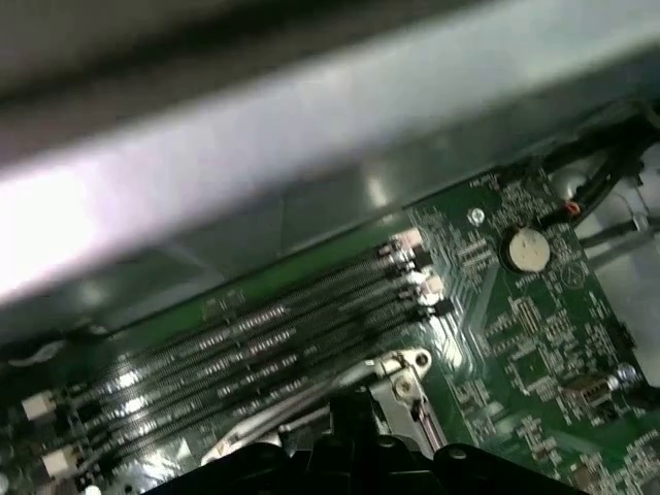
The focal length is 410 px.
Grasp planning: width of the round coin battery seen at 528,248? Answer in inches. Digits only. 0.9
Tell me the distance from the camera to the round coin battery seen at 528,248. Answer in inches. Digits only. 7.2
